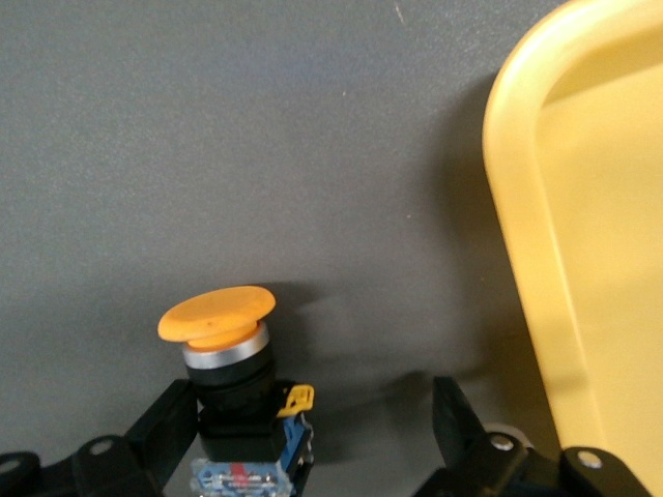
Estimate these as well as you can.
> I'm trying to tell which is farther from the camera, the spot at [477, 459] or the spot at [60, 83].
spot at [60, 83]
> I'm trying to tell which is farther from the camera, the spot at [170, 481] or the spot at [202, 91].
spot at [170, 481]
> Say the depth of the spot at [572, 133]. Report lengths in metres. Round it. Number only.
0.14
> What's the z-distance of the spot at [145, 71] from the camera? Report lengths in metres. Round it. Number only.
0.14
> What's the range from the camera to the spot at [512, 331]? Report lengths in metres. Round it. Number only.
0.16
